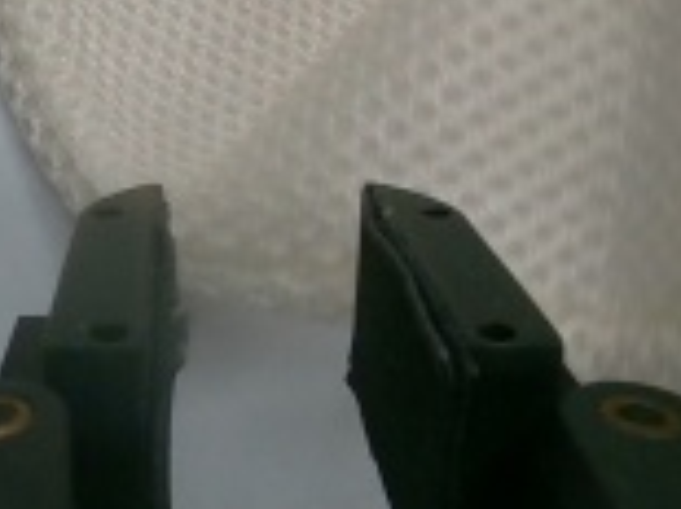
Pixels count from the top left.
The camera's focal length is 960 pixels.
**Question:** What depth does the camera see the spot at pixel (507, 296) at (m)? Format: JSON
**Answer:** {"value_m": 0.083}

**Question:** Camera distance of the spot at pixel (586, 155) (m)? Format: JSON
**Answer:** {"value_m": 0.166}

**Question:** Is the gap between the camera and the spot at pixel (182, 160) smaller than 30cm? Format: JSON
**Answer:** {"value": true}

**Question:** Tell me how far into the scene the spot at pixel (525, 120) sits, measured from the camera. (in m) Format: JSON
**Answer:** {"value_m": 0.162}

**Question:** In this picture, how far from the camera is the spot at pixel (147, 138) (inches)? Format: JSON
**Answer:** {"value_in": 5.4}

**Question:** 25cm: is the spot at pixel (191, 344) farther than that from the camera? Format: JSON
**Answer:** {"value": false}

